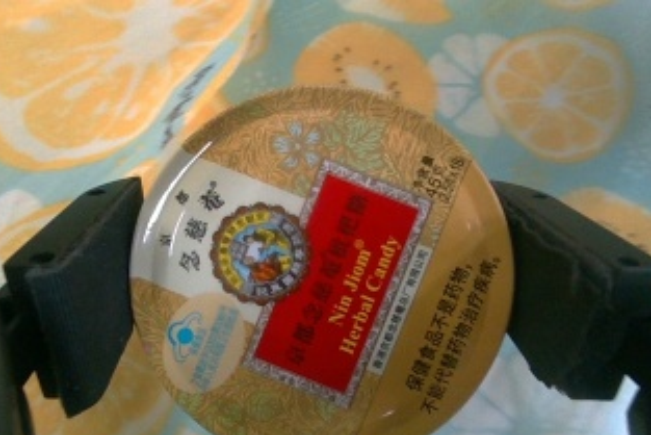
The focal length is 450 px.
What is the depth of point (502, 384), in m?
0.127
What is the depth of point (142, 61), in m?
0.144
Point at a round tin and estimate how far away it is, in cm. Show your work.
Location: (321, 261)
Endpoints: (132, 276), (512, 276)
Size in the image = 512 - 132 = 380 px
True size ≈ 6.6 cm
Depth = focal length × true size / size in the image = 450 × 6.6 / 380 = 7.8 cm
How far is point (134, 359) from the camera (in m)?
0.121
